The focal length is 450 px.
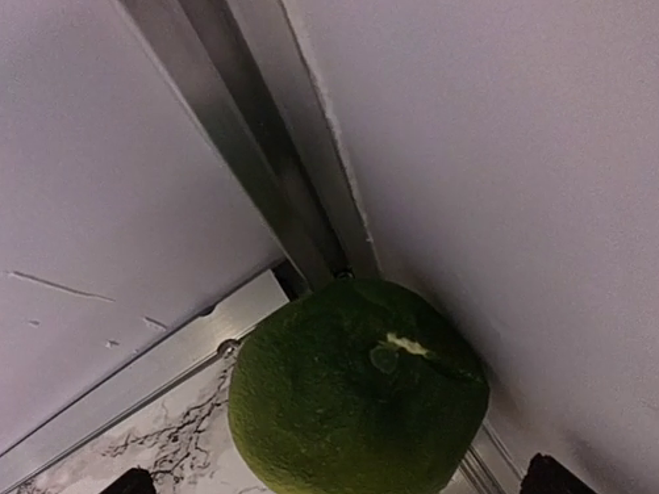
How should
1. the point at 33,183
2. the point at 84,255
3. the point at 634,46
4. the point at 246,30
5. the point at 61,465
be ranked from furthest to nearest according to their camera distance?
the point at 61,465, the point at 84,255, the point at 33,183, the point at 246,30, the point at 634,46

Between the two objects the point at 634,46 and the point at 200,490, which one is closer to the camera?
the point at 634,46

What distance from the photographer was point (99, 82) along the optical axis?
10.1 centimetres

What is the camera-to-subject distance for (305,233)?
0.15m

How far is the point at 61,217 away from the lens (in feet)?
0.40

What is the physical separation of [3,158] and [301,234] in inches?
3.87

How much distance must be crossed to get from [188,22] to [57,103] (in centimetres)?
4.5

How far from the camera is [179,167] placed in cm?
13.4

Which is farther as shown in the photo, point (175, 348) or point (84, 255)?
point (175, 348)

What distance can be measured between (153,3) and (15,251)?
9.1cm

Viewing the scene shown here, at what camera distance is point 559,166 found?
0.04 m

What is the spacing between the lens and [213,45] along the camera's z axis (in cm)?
8.8

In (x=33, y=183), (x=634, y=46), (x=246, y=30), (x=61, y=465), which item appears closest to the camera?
(x=634, y=46)

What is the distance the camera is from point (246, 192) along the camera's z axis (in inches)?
5.07

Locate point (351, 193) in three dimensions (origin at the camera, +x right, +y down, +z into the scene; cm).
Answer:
(0.7, -1.6, 13.4)

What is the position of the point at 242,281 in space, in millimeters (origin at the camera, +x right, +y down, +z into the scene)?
(-37, 15, 191)

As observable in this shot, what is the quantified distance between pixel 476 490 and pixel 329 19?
14.3 centimetres

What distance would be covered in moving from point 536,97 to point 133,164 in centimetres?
11.5

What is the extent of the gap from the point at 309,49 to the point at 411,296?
0.216ft

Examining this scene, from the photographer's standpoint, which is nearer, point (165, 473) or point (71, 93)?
point (71, 93)

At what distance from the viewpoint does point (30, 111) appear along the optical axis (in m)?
0.09

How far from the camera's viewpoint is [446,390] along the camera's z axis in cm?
10.2

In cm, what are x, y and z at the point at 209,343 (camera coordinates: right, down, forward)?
(-4.9, 4.0, 18.0)
